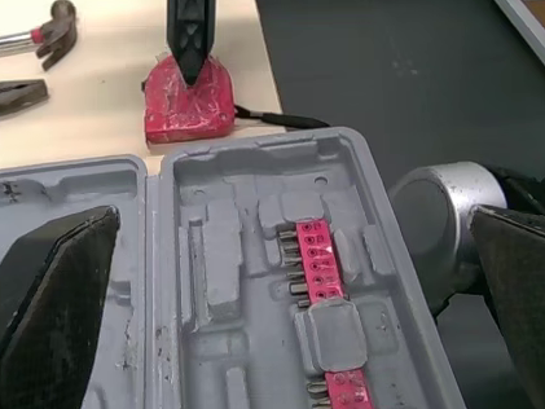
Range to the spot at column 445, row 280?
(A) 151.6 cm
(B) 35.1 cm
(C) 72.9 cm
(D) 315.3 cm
(B)
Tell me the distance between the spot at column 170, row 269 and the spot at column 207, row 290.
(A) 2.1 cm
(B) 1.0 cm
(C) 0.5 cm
(A)
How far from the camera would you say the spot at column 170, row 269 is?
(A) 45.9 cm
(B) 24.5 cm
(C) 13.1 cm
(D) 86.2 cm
(B)
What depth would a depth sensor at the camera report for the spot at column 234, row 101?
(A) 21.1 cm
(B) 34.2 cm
(B)
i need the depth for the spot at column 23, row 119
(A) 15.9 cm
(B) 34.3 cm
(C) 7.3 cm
(B)
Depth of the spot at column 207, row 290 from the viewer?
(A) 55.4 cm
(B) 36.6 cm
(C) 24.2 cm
(C)
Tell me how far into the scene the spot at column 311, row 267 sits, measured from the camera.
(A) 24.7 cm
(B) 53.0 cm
(A)
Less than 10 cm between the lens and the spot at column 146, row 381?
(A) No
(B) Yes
(A)
